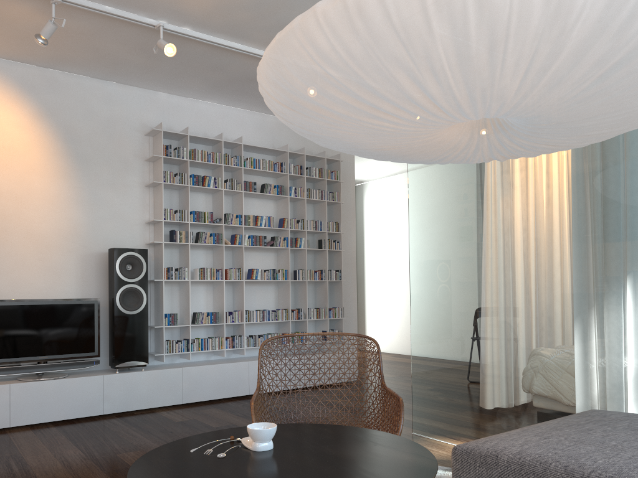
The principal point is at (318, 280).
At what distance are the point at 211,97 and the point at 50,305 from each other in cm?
236

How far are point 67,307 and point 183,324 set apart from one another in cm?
101

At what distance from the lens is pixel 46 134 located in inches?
174

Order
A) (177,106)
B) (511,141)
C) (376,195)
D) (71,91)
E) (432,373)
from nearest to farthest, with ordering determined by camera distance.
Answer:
(511,141) < (432,373) < (71,91) < (177,106) < (376,195)

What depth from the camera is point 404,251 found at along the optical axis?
27.3 ft

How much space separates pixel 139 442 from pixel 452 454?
2.33 metres

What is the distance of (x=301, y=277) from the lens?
220 inches

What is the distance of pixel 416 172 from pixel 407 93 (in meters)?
2.23

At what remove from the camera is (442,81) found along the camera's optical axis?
139cm

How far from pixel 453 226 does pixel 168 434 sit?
2.33 m

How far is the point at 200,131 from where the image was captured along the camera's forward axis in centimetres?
521

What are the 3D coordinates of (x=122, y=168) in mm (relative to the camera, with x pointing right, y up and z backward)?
(-1703, 972, -4773)

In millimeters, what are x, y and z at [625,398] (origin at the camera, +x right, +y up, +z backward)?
(1423, -550, -2560)

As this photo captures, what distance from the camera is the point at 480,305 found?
322 centimetres

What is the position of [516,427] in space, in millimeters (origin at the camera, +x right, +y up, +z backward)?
(1083, -811, -3025)

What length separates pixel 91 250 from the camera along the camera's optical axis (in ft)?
15.1

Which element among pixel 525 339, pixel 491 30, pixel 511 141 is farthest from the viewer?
pixel 525 339

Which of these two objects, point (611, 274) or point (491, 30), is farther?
point (611, 274)

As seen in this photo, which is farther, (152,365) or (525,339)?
(152,365)

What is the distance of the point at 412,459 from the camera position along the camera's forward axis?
154 centimetres

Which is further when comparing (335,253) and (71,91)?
(335,253)

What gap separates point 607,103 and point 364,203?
299 inches

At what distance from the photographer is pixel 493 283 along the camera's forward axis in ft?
10.3
